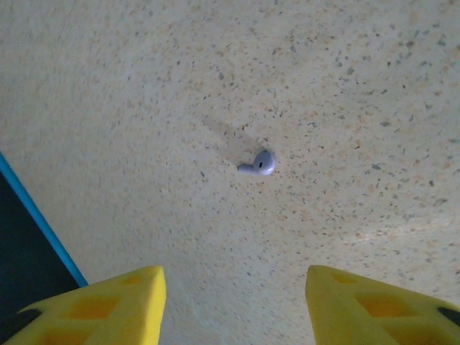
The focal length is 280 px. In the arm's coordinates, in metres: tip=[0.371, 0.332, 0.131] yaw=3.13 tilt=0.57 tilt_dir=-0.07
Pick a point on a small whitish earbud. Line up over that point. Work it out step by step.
Small whitish earbud: pixel (264, 164)
Spot straight below the gripper: (330, 164)
Offset right in the picture ≈ -0.043 m
Offset up in the picture ≈ -0.005 m
Picture right, in the arm's axes = (cos(yaw), sin(yaw)) = (cos(3.13), sin(3.13)) = (-1.000, 0.012)
Picture up, in the arm's axes = (-sin(yaw), cos(yaw)) = (-0.012, -1.000)
Move = offset right × picture right + offset up × picture up = -0.043 × (-1.000, 0.012) + (-0.005) × (-0.012, -1.000) = (0.043, 0.004) m
New position = tip + move = (0.371, 0.332) + (0.043, 0.004) = (0.414, 0.336) m
Length of the move = √(0.043² + 0.004²) = 0.043 m
Lined up before moving (within 0.02 m)? 0.043 ≥ 0.02, so no
